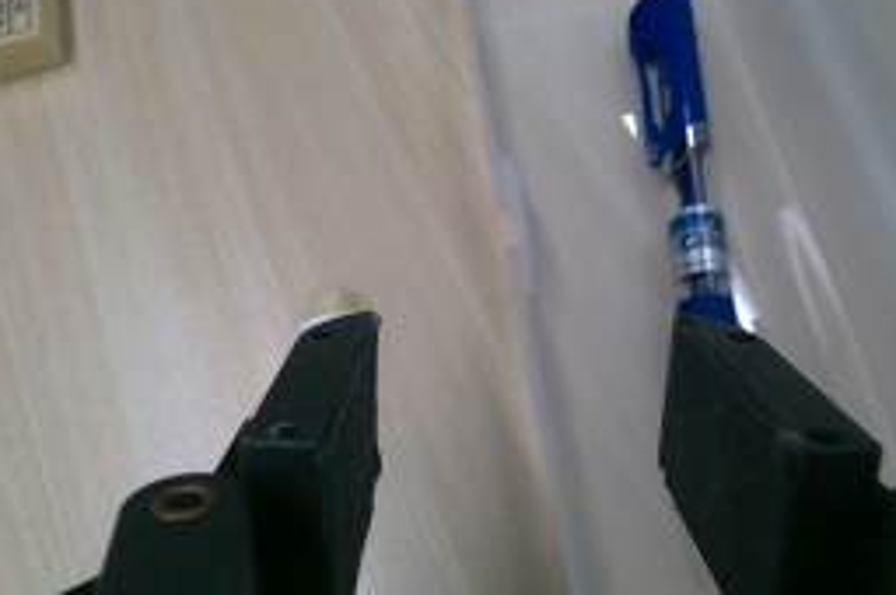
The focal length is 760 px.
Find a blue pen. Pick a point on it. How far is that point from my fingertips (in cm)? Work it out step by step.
Where the fingertips would meet: at (507, 359), depth ≈ 11.2 cm
Blue pen: at (663, 19), depth ≈ 18.1 cm
Forward = object depth - fingertip depth = 18.1 - 11.2 = 6.9 cm
Right of the fingertips ≈ 4.3 cm
Down from the fingertips ≈ -7.7 cm
Total distance = √(forward² + right² + down²) = √(6.9² + 4.3² + (-7.7)²) = 11.2 cm
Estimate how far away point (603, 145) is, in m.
0.182
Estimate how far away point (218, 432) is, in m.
0.161
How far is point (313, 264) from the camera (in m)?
0.176
